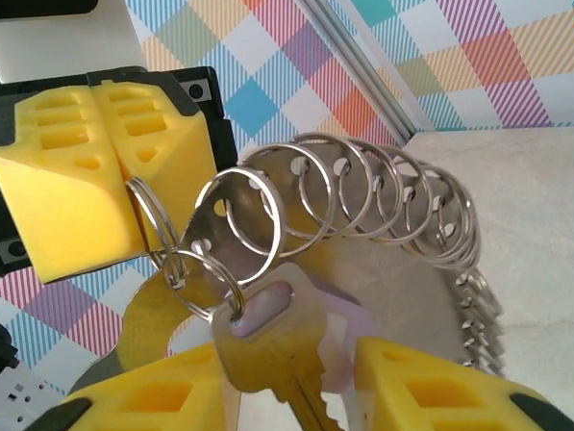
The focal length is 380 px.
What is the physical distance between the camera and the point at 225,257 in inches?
3.27

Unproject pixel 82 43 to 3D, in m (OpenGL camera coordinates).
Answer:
(-0.072, 0.060, -0.132)

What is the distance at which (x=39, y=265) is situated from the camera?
88mm

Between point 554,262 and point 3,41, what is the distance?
0.518 metres

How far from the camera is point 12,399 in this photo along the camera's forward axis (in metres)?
0.380

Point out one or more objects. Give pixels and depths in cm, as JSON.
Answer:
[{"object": "key", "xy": [277, 351], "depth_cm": 7.9}]

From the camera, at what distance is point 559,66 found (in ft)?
1.710

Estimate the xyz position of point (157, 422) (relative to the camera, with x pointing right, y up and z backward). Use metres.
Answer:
(-0.020, -0.032, -0.058)

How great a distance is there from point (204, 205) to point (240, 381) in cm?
3.7

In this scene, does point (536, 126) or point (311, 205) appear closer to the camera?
point (311, 205)

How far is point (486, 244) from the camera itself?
0.512 m

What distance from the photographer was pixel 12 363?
0.389 m

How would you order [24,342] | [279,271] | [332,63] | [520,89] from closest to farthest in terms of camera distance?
[279,271] → [520,89] → [24,342] → [332,63]

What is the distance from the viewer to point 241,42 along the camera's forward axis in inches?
29.26

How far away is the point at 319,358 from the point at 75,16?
0.435 ft

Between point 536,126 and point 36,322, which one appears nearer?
point 536,126

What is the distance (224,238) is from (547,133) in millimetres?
665

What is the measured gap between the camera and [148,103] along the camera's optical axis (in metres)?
0.108
